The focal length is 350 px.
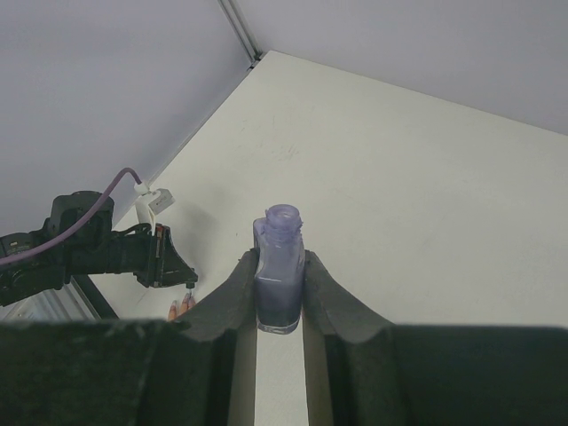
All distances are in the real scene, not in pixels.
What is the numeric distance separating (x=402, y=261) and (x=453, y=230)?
9.2 centimetres

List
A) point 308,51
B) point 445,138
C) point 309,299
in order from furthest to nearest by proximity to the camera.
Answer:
point 308,51
point 445,138
point 309,299

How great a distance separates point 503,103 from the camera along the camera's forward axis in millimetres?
558

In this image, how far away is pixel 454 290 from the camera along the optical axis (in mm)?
493

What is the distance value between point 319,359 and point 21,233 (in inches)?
19.63

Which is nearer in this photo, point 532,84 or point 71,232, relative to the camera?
point 71,232

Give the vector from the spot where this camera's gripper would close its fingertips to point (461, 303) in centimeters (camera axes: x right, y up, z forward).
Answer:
(25.0, -10.3, 33.4)

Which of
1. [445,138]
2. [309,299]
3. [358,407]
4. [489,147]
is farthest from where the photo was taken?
[445,138]

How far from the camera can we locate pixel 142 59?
2.475 ft

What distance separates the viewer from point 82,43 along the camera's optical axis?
662 mm

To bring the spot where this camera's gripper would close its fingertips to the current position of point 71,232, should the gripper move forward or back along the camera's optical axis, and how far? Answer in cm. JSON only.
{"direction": "forward", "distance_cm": 28.2}

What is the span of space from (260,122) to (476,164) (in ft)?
1.474

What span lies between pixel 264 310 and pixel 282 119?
0.690 metres

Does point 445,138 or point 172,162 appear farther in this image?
point 172,162

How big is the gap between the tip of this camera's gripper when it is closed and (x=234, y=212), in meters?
0.556

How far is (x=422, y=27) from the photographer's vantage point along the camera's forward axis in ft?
1.773

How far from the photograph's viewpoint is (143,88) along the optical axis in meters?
0.788

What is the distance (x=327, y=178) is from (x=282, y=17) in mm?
383

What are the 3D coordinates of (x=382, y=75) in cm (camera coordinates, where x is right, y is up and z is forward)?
(19.8, 28.5, 69.5)

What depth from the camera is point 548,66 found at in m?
0.464

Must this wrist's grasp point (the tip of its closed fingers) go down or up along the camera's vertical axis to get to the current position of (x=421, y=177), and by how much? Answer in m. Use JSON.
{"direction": "up", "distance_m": 0.085}

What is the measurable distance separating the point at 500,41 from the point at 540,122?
0.154 metres

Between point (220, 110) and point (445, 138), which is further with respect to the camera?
point (220, 110)

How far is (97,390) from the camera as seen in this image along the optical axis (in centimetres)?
3.0

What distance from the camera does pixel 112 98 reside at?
749mm

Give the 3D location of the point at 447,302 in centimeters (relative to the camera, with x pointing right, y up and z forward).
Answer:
(23.1, -12.1, 49.0)

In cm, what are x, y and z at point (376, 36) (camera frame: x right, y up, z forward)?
(16.5, 32.4, 61.7)
